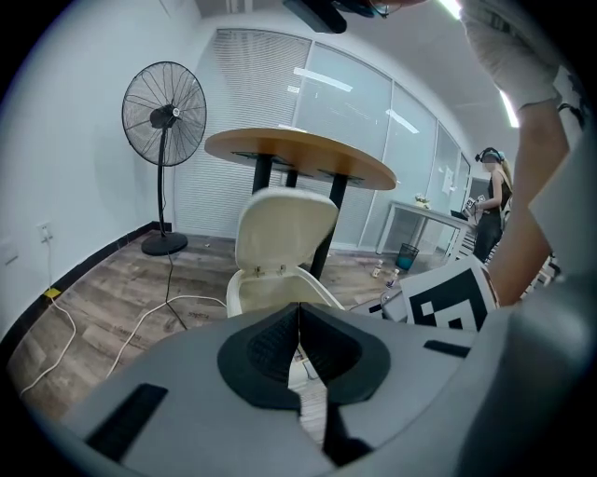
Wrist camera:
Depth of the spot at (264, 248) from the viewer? 30.0 centimeters
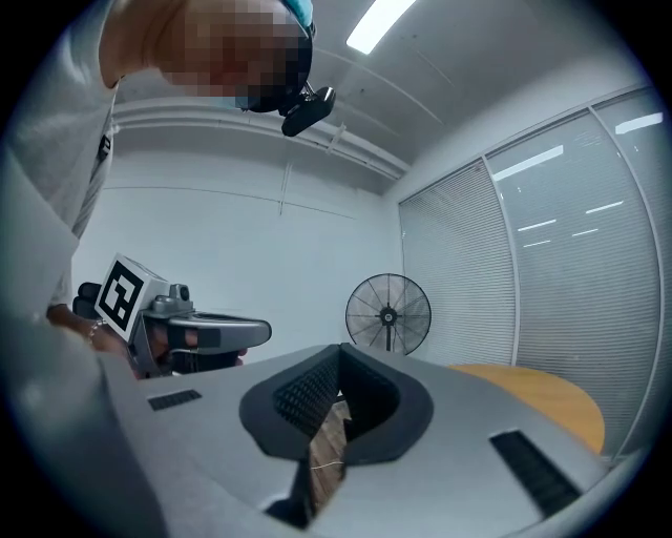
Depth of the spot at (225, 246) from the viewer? 131.2 centimeters
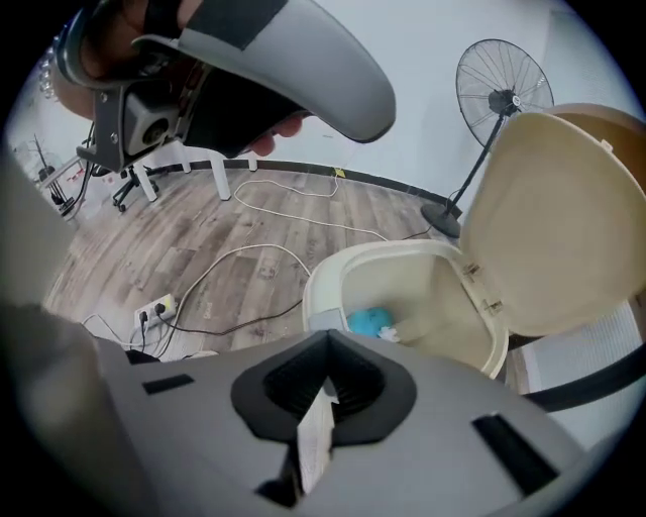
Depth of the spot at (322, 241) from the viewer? 78.2 centimeters
